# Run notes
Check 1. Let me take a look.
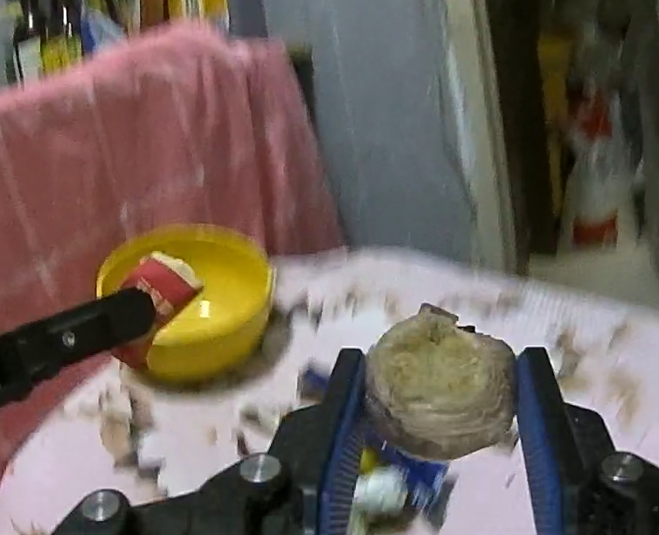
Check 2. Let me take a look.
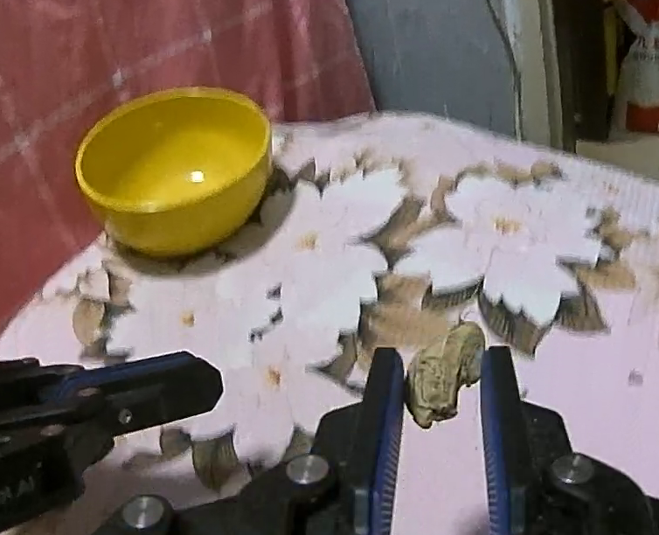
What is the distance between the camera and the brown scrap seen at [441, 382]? approx. 4.6 inches
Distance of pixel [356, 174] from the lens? approx. 14.3 inches
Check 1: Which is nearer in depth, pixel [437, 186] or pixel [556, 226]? pixel [437, 186]
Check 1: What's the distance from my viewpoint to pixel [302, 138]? approx. 27.2 inches
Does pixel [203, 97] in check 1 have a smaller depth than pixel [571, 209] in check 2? no
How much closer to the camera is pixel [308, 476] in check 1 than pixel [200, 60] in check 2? 14.8 inches
